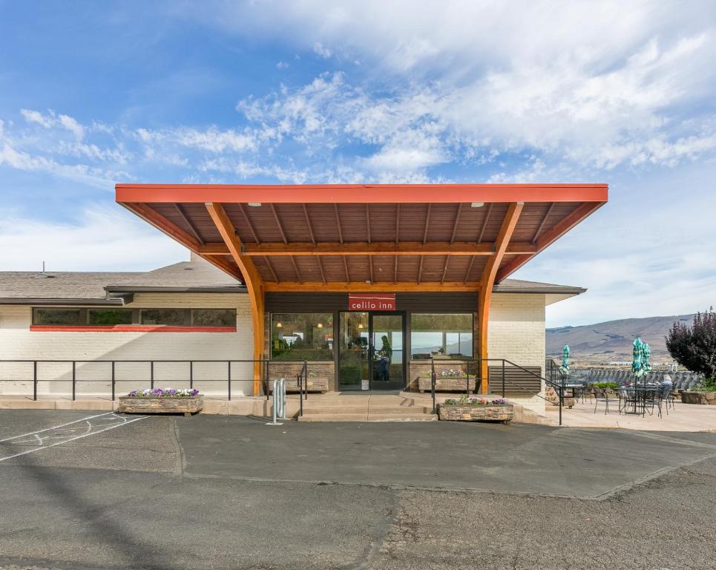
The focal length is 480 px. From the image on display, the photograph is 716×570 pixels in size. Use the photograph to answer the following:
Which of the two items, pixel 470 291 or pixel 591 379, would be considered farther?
pixel 591 379

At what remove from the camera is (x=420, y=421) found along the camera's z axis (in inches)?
411

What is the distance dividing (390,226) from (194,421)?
6.05 meters

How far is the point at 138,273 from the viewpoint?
678 inches

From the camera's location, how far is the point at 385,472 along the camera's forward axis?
21.4 feet

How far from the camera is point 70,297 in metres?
13.5

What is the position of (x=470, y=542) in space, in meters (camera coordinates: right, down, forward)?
(1.01, 2.30, 4.29)

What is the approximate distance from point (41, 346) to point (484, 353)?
41.0 feet

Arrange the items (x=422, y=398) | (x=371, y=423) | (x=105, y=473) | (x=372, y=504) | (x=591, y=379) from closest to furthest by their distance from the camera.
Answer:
1. (x=372, y=504)
2. (x=105, y=473)
3. (x=371, y=423)
4. (x=422, y=398)
5. (x=591, y=379)

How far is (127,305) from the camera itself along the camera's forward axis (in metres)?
13.8

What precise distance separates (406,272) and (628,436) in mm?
6490

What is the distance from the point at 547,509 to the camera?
514cm

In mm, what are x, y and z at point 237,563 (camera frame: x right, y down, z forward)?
(-964, 2222, 3824)

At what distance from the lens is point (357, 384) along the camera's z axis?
552 inches

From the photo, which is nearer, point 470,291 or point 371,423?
point 371,423

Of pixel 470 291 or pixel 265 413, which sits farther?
pixel 470 291

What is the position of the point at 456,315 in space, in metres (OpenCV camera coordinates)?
(2.92, 0.89, 14.20)

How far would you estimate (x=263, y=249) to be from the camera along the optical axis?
11.5 meters

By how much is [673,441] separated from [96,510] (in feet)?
33.1

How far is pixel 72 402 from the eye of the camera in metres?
11.6

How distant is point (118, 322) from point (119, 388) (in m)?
1.91

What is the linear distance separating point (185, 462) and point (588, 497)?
212 inches

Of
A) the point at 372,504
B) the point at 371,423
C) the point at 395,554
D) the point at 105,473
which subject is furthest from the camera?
the point at 371,423
